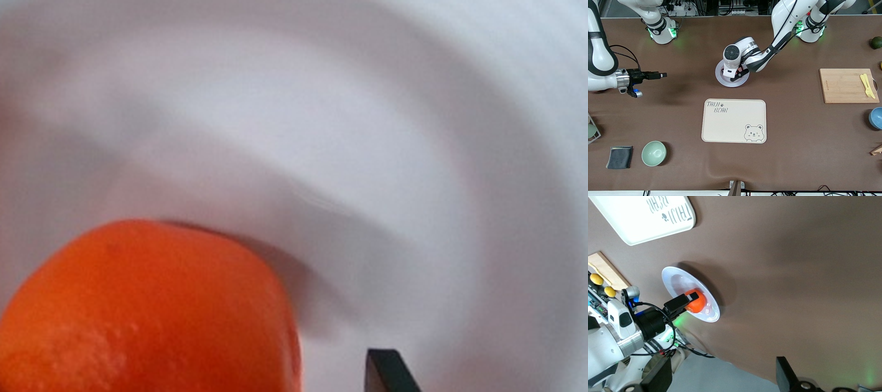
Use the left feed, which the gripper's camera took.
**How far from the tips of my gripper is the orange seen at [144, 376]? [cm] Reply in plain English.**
From the end effector fingertips to the orange seen at [144, 376] it is 5.0 cm.

